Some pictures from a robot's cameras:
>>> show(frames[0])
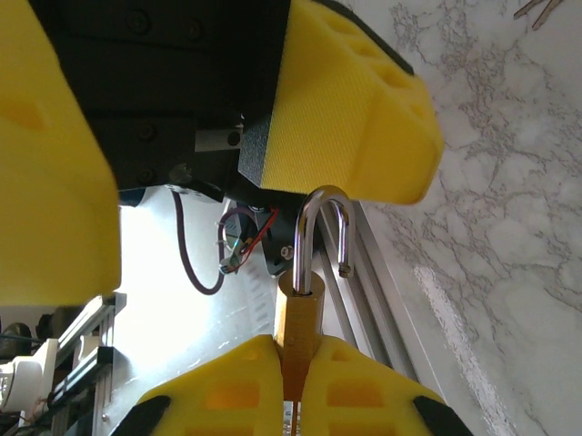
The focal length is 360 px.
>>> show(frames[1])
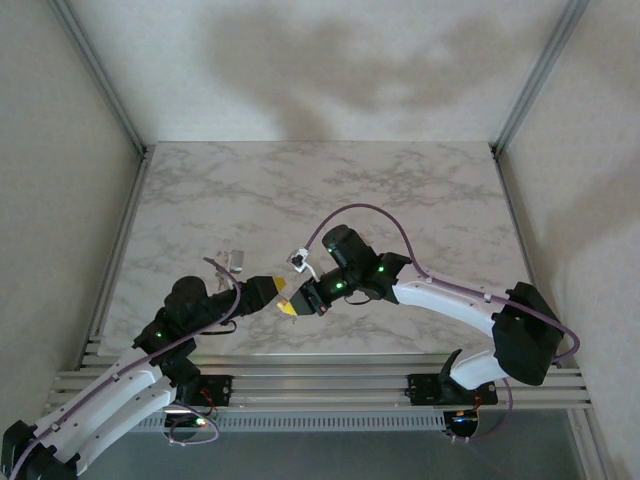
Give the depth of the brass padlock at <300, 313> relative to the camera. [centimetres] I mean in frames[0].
Maybe 7.6 cm.
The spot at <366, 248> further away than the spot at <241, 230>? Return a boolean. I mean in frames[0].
False
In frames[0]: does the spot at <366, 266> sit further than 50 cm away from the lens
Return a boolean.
False
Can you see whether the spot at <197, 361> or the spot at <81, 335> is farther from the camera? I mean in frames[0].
The spot at <81, 335> is the more distant one.
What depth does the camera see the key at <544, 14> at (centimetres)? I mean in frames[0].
23.6 cm or so.
